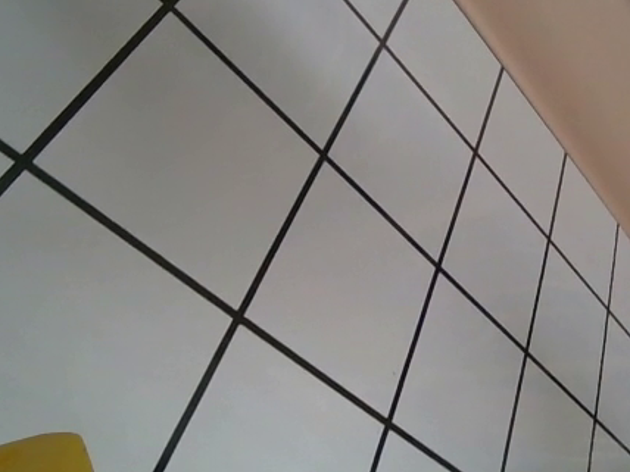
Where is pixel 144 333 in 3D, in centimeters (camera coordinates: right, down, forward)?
(-6.4, 3.7, 22.6)

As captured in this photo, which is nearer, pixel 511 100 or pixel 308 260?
pixel 308 260

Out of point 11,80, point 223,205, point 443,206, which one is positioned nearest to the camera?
point 11,80

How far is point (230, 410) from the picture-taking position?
0.787 ft

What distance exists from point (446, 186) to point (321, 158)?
0.337 ft

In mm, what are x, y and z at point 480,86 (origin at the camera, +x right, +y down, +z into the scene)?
(122, -111, 422)

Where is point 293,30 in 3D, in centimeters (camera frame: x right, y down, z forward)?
(-1.1, -10.9, 31.3)

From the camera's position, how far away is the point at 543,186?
450 millimetres

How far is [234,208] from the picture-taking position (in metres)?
0.26

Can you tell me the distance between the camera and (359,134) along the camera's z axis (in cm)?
32.7

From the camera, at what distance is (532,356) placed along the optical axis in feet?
1.27

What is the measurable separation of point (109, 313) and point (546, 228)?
0.34 metres

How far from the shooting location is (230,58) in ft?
0.93

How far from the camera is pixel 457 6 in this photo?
0.43 meters

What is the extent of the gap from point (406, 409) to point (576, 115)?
32.6 cm

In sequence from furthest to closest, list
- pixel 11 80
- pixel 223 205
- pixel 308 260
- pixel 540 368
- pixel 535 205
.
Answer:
pixel 535 205 → pixel 540 368 → pixel 308 260 → pixel 223 205 → pixel 11 80

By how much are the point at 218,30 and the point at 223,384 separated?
163mm

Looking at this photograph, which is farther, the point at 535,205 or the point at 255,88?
the point at 535,205

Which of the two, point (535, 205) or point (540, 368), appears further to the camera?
point (535, 205)

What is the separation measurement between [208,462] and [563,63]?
40.9cm

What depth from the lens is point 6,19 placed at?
0.22 metres

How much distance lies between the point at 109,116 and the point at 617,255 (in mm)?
454

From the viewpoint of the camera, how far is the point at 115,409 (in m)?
0.21
